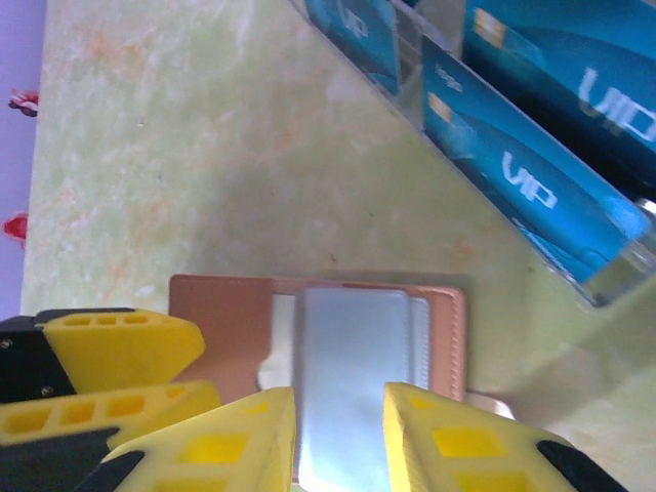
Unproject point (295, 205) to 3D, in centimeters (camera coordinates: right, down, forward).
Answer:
(-1.9, -2.3, 22.1)

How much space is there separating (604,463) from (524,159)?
104 mm

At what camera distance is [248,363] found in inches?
8.53

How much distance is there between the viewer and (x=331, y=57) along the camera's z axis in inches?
8.36

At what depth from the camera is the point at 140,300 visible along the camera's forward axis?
1.035 ft

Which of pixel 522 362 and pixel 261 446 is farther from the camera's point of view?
pixel 522 362

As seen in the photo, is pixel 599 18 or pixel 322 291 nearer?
pixel 599 18

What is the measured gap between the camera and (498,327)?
0.502 ft

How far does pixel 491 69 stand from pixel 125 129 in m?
0.330

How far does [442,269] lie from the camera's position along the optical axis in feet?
0.552

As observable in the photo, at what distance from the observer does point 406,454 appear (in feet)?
0.220

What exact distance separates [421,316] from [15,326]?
0.169 m

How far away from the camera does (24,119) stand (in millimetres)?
554

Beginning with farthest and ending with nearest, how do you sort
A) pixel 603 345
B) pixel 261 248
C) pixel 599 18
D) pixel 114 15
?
pixel 114 15 > pixel 261 248 > pixel 603 345 > pixel 599 18

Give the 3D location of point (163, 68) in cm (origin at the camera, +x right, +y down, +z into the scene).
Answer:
(-13.4, -14.3, 31.8)

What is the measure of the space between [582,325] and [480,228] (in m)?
0.050

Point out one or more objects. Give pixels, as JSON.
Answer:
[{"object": "clear sleeves", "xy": [349, 349]}]

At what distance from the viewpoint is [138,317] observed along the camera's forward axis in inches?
7.33
